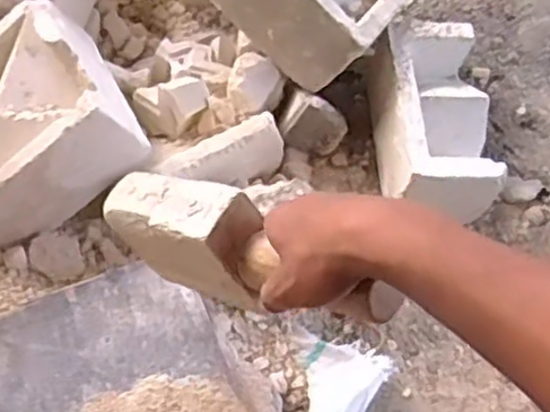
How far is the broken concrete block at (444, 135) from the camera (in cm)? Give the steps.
Edge pixels: (430, 21), (455, 219)
True size: about 21.8 cm
Apparent size = sqrt((455 - 430)^2 + (219 - 21)^2) = 200 px
Focal length: about 750 px
Depth = focal length * true size / apparent size = 750 * 21.8 / 200 = 81.8 cm
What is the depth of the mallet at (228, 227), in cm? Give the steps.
Edge pixels: (109, 195), (395, 314)
True size: about 22.2 cm
Apparent size = sqrt((395 - 109)^2 + (314 - 195)^2) = 310 px
Depth = focal length * true size / apparent size = 750 * 22.2 / 310 = 53.7 cm
